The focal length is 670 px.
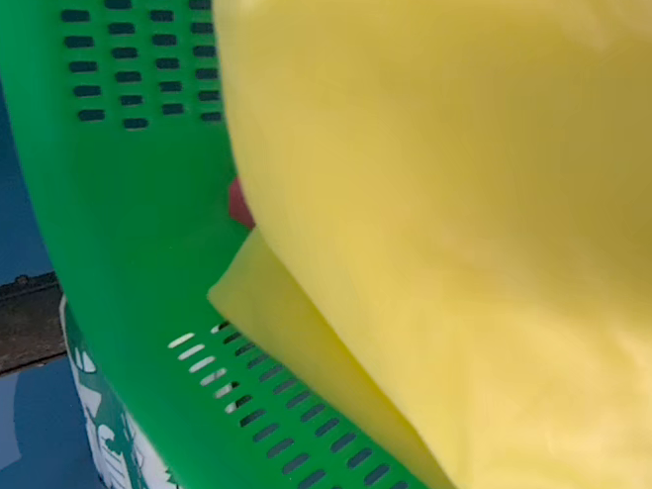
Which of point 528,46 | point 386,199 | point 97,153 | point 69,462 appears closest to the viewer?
point 528,46

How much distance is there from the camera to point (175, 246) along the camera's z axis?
0.239 meters

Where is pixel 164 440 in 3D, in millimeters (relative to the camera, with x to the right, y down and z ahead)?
(-41, 50, 198)

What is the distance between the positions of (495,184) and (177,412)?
0.423 feet

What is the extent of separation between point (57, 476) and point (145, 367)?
619 millimetres

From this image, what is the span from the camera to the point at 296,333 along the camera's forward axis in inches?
7.67

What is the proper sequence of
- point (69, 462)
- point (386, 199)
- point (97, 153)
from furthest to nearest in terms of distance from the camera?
point (69, 462), point (97, 153), point (386, 199)

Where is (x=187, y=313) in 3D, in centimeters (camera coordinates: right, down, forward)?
(-3.9, 2.0, 22.3)

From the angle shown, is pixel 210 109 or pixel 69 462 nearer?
pixel 210 109

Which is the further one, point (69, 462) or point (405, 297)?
point (69, 462)

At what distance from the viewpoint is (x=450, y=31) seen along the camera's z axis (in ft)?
0.324

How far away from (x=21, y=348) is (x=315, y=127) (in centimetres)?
48.7

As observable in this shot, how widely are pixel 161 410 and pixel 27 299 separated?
390 millimetres

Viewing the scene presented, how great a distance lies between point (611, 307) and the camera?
0.315 ft

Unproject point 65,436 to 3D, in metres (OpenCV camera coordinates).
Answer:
(-0.249, 0.183, 0.761)

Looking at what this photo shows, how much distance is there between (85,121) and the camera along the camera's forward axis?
237 millimetres

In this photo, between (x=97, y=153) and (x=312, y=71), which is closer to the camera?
(x=312, y=71)

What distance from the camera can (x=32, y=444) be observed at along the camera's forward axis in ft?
2.442

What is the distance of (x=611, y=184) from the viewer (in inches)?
3.52

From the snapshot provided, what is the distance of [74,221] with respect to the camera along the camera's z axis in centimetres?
24.0

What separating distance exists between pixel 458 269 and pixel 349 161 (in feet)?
0.088

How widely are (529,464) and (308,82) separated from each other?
7.5 cm

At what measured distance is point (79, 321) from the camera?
0.787 feet
